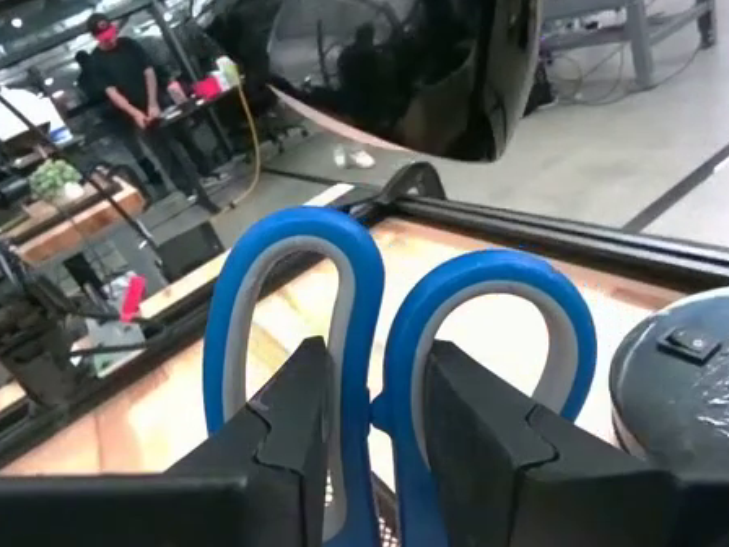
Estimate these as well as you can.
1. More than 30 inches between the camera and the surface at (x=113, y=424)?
no
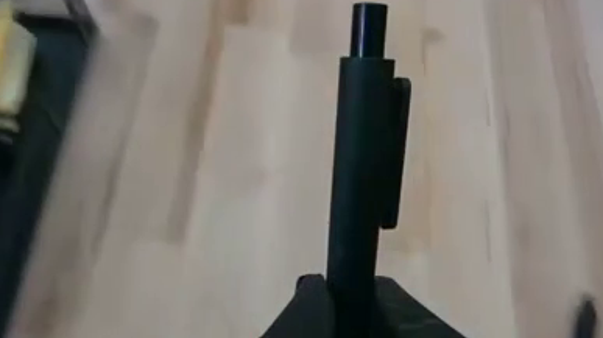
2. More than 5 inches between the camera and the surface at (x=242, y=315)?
yes
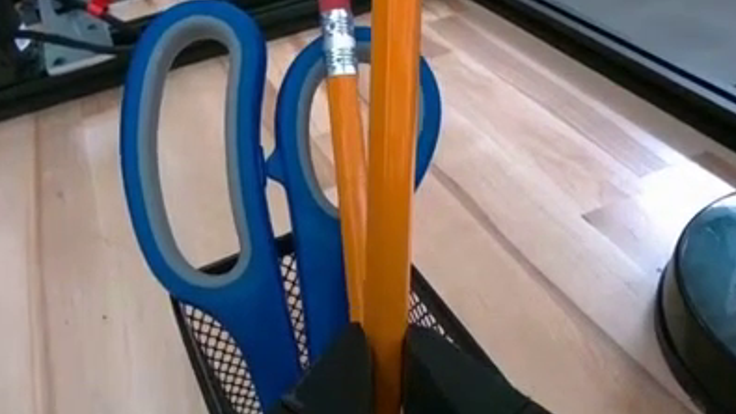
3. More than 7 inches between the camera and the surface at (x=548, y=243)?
yes
